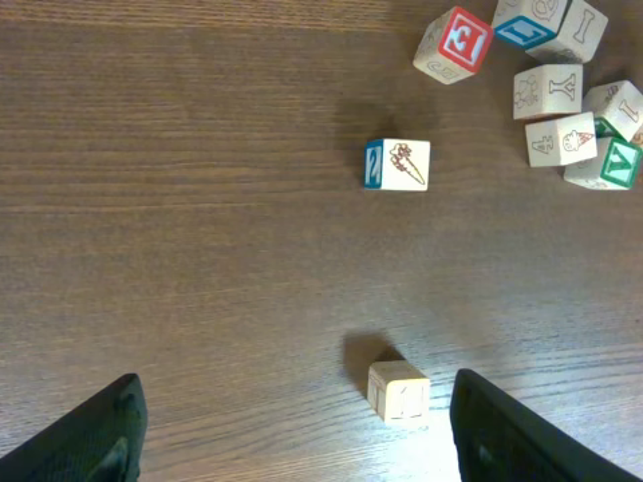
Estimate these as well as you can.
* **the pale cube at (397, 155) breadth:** 4 cm
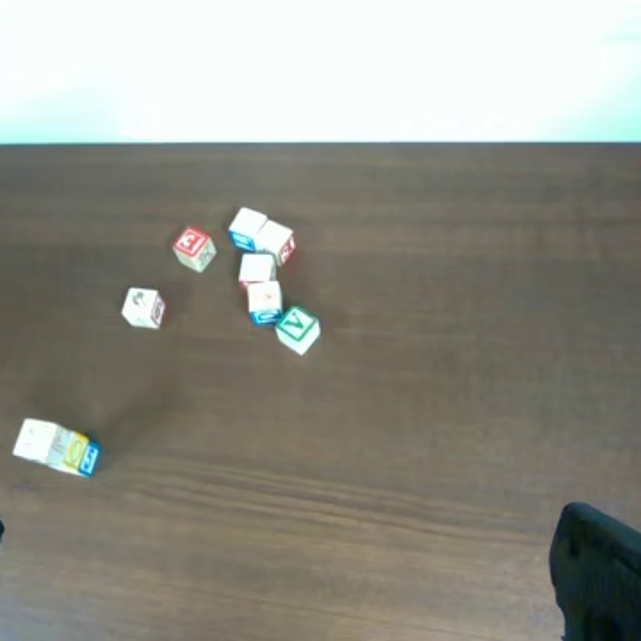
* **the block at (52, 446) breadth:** 3 cm
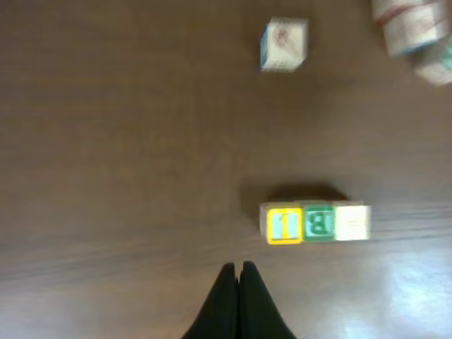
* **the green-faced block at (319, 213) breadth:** 3 cm
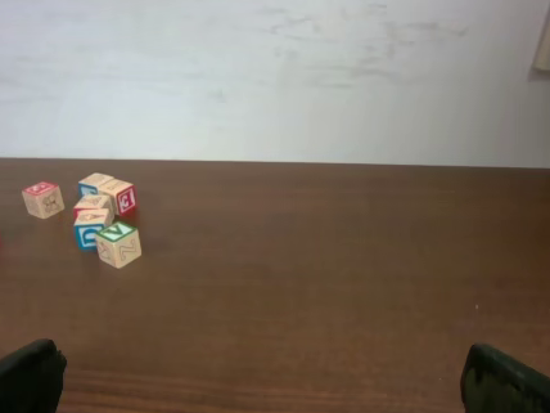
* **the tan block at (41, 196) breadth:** 4 cm
